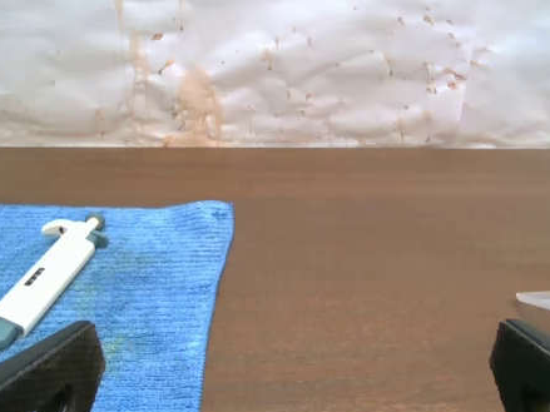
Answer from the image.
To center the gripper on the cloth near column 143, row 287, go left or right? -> left
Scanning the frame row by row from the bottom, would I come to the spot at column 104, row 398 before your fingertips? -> yes
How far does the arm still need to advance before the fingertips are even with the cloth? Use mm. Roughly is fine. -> 202 mm
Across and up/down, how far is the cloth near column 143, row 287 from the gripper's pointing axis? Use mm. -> 139 mm left, 155 mm down
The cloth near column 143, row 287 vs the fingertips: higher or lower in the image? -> higher
